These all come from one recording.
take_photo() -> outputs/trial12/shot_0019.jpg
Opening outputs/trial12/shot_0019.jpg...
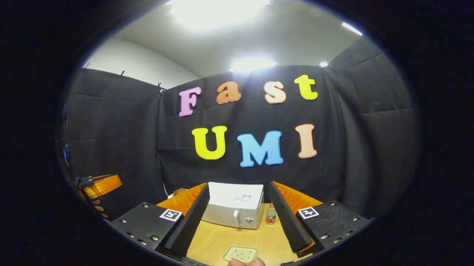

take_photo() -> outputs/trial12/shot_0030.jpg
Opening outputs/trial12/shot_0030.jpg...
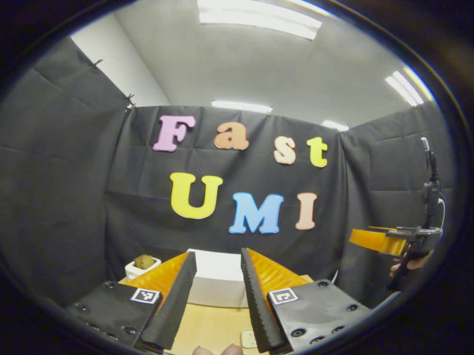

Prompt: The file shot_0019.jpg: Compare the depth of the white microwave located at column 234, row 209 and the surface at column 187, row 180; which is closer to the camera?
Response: the white microwave located at column 234, row 209

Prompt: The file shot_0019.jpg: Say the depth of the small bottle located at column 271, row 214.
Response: approximately 0.483 metres

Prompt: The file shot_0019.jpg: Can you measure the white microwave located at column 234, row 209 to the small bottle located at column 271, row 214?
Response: approximately 0.212 metres

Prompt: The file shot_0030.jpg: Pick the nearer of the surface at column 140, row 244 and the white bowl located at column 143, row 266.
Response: the white bowl located at column 143, row 266

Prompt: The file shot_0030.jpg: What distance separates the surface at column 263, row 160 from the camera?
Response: approximately 1.172 metres

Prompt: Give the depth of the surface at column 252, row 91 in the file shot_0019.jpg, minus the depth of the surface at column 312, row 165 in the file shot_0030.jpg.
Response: -0.230 metres

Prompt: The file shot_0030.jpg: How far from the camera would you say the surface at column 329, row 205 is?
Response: approximately 1.157 metres

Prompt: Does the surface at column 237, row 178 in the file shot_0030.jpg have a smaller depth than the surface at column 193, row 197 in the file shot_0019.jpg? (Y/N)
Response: N

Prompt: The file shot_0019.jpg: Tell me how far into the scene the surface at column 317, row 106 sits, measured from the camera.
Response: approximately 0.862 metres

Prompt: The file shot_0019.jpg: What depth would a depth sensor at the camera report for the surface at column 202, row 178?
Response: approximately 1.038 metres

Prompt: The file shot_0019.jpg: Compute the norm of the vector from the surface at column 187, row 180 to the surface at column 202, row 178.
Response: approximately 0.179 metres

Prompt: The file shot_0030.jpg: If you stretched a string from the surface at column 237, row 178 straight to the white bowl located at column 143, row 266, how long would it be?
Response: approximately 0.877 metres

